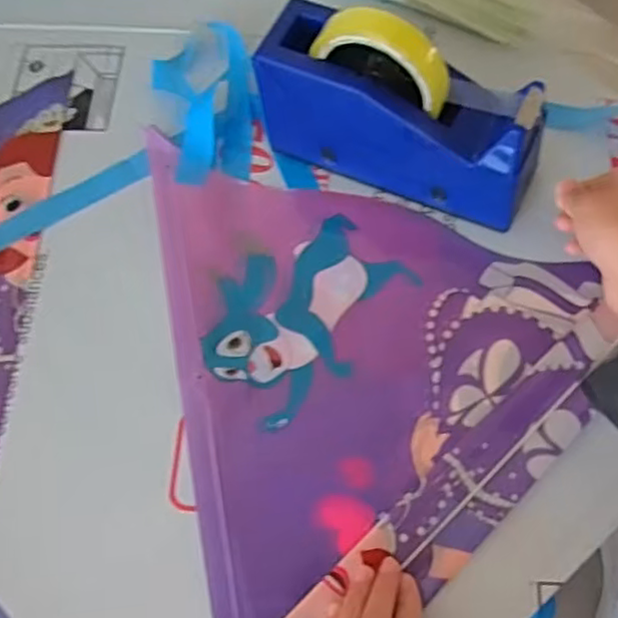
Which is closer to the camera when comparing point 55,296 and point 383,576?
point 383,576

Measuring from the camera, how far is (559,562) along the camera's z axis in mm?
390

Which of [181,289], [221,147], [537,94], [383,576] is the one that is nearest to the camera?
[383,576]

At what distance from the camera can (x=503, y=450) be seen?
42.6 cm

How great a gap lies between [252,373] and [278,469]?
73 millimetres

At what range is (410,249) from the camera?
0.509m

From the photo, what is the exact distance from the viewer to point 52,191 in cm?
58.2

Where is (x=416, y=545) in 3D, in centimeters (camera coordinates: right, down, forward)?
(6.9, 15.2, 41.1)

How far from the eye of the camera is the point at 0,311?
53.8cm

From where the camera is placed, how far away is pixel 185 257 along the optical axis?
20.76 inches

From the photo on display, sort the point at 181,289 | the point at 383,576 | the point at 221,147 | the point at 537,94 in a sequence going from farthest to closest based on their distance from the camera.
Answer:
1. the point at 221,147
2. the point at 181,289
3. the point at 537,94
4. the point at 383,576

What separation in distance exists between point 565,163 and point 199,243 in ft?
0.977

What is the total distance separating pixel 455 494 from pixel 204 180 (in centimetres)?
31.8

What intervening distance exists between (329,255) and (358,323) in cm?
6.2

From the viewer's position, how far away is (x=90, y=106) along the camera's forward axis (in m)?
0.617

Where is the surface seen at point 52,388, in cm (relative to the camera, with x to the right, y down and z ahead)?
(-18.6, 5.9, 50.9)

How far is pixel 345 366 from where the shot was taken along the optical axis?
1.552 feet

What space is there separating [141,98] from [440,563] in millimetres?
453

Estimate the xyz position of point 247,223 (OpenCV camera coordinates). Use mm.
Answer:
(-46, -66, 540)

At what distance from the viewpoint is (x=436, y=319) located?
479mm

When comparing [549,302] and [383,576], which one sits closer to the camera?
[383,576]

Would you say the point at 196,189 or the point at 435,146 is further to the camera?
the point at 196,189

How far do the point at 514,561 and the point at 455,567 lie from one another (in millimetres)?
38
